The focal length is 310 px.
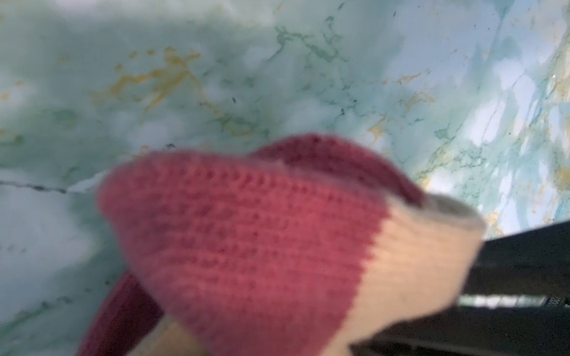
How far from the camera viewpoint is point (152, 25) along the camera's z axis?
0.070m

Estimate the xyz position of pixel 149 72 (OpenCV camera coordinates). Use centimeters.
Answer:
(-3.3, -2.4, 7.1)

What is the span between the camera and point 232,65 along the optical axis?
85 millimetres

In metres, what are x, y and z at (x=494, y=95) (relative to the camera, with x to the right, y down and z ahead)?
(0.126, -0.047, 0.204)

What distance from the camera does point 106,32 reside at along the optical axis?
64 millimetres

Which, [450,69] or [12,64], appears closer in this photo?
[12,64]

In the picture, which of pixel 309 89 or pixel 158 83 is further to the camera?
pixel 309 89

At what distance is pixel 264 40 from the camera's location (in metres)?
0.091

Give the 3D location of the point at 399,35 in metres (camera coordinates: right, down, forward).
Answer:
(0.046, -0.056, 0.134)

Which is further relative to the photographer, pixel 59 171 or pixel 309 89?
pixel 309 89

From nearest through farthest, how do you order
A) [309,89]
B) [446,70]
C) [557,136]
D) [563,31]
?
[309,89] → [446,70] → [563,31] → [557,136]

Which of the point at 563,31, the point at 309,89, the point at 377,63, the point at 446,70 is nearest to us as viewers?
the point at 309,89

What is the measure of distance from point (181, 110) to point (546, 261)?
0.277 ft

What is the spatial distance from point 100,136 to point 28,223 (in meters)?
0.022

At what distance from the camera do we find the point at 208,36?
0.261ft

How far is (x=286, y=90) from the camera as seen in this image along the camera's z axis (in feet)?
0.324

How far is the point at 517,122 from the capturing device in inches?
9.21

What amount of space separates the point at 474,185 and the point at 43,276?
215 mm

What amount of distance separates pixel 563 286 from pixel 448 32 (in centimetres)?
12.9

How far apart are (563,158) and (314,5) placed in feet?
1.115

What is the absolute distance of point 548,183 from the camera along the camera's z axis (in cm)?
30.2

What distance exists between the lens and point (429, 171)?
0.536 ft
